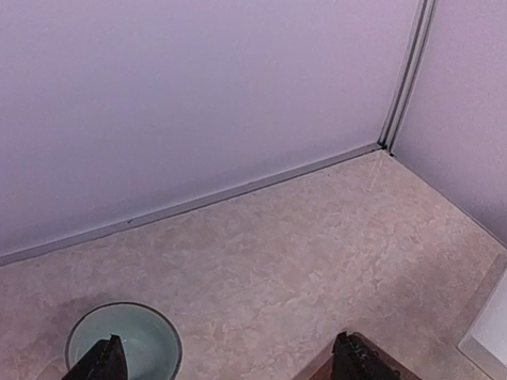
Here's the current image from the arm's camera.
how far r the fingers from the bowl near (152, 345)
32.7 cm
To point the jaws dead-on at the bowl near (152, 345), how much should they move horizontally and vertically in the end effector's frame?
left 7.8 cm, down 25.2 cm
